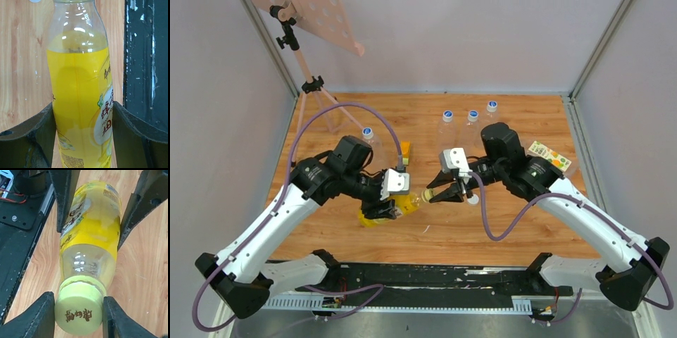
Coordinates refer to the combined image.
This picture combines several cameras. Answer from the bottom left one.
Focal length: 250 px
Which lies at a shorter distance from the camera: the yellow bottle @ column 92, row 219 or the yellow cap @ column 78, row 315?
the yellow cap

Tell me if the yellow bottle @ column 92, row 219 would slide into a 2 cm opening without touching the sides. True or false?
False.

